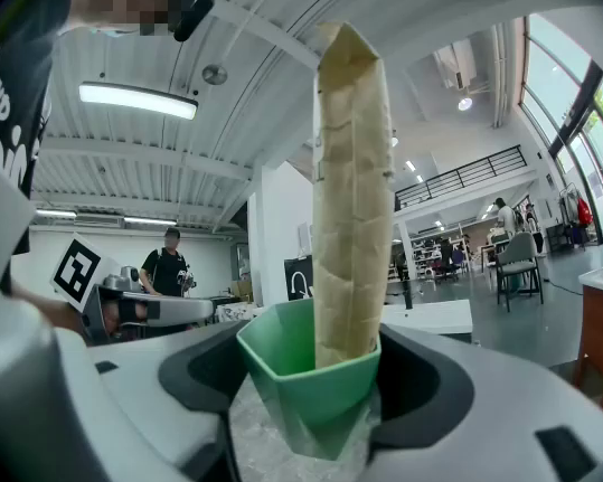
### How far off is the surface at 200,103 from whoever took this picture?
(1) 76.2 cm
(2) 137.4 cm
2

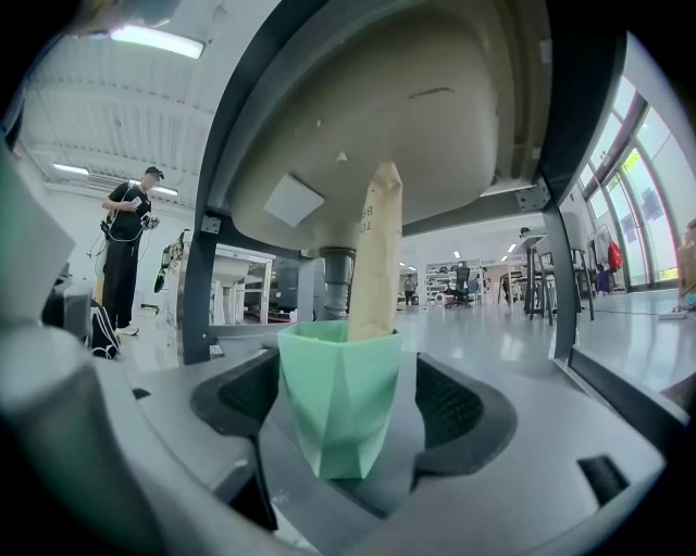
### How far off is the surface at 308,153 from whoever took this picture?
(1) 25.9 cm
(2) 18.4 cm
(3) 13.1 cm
3

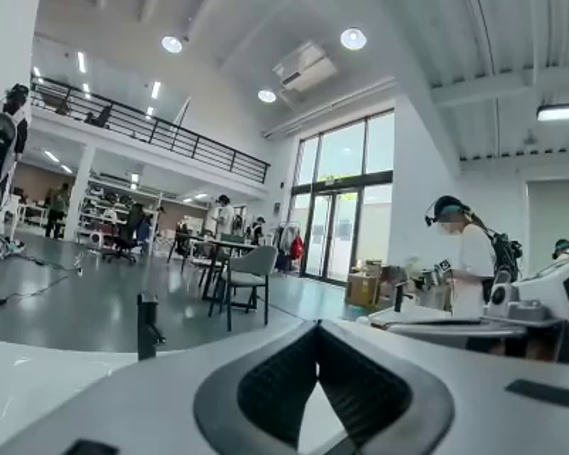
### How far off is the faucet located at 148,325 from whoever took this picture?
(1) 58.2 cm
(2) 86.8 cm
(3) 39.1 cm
3

